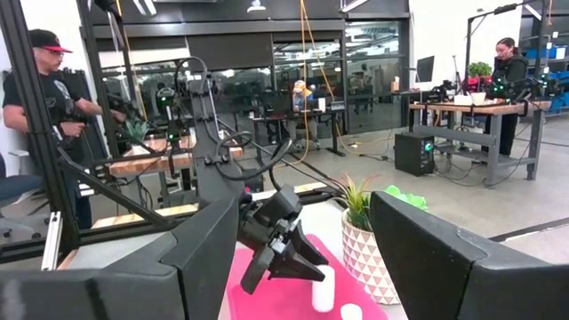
Counting only the direction the gripper points, the pink tray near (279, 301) is ahead of the jaw tips by 27 centimetres.
For a straight-on approach to the pink tray, shift the end effector 2 centimetres to the left and 34 centimetres down.
